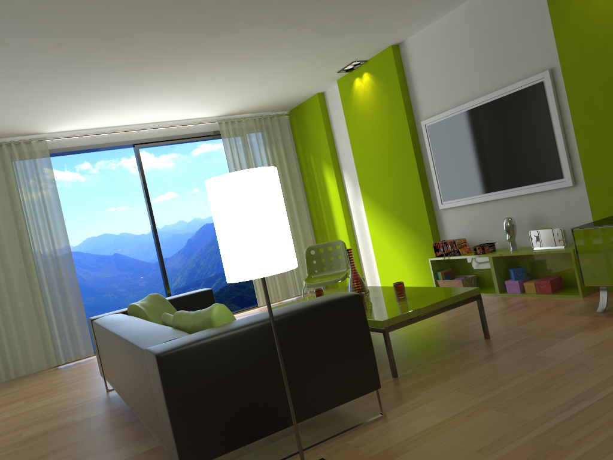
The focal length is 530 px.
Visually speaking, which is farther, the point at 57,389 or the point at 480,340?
the point at 57,389

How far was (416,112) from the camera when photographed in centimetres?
559

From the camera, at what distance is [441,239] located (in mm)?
5643

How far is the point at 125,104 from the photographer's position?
5636 mm

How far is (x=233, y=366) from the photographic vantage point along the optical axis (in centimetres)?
223

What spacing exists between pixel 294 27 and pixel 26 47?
2.06 m

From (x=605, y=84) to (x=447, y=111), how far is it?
161 centimetres

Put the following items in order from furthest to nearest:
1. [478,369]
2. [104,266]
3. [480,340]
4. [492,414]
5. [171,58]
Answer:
[104,266], [171,58], [480,340], [478,369], [492,414]

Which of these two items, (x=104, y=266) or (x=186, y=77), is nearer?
(x=186, y=77)

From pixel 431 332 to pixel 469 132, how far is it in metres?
2.06

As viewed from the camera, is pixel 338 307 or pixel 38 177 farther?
pixel 38 177

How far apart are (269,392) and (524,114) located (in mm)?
3366

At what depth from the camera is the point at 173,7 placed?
143 inches

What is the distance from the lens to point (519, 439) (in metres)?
2.08

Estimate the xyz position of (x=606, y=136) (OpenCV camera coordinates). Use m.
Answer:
(2.15, -0.67, 3.82)

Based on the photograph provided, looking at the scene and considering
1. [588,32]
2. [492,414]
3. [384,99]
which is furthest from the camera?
[384,99]

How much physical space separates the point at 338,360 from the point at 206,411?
25.6 inches

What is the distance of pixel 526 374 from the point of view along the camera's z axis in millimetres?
2746

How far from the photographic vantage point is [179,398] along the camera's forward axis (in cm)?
211

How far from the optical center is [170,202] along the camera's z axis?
1293cm

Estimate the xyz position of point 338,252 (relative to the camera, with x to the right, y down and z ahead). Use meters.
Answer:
(0.34, 0.24, 5.58)

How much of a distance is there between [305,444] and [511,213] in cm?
318

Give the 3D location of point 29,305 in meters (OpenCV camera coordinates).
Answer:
(-3.06, 0.83, 5.87)
